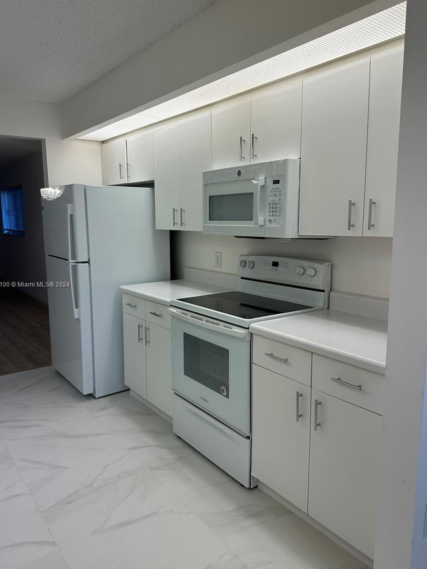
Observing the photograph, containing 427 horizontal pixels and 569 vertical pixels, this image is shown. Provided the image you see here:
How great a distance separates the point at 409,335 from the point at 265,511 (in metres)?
1.31

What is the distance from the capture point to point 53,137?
395 cm

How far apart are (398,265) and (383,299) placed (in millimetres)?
926

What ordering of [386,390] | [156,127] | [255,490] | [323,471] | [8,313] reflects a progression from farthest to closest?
[8,313] → [156,127] → [255,490] → [323,471] → [386,390]

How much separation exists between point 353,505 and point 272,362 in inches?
26.3

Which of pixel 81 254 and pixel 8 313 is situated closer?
pixel 81 254

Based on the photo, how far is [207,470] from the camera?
2522 mm

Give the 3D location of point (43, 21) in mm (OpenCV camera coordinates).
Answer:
(-904, -1396, 2328)

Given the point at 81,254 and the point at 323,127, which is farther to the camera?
the point at 81,254

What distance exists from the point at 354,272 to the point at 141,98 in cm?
172

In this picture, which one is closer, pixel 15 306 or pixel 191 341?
pixel 191 341

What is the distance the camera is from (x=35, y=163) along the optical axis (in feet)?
22.0

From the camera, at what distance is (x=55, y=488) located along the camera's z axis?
236 centimetres

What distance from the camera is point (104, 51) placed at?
2.75 meters

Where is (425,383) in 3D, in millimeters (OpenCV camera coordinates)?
(637, 297, 1332)

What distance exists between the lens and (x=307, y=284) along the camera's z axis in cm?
257

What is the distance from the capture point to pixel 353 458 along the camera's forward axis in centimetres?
175

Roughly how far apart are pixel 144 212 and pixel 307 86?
1.75 m

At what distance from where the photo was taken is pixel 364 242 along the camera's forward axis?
2.32 m

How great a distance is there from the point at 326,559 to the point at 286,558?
166mm

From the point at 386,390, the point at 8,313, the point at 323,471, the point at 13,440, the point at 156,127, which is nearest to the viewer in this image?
the point at 386,390

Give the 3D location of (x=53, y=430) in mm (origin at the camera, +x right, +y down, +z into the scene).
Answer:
(-1091, 994, 2979)

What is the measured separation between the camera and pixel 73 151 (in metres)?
4.06
